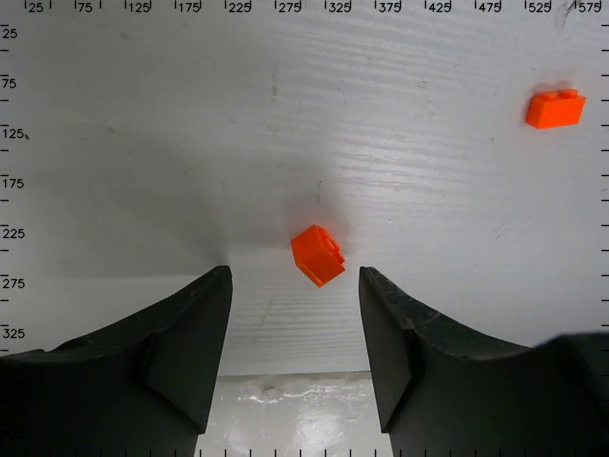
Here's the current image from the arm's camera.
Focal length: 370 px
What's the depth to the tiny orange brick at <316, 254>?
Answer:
I'd say 14.2 centimeters.
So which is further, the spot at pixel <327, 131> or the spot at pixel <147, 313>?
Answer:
The spot at pixel <327, 131> is farther.
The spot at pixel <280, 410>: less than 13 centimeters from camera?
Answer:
No
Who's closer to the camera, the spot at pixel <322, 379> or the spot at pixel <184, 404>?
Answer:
Looks like the spot at pixel <184, 404>.
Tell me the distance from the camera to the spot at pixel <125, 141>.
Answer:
Estimated at 12.0 centimeters.
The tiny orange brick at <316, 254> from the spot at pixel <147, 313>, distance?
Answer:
Around 6.6 centimeters, point to point.
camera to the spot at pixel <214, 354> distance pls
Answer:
Approximately 12.6 centimeters.
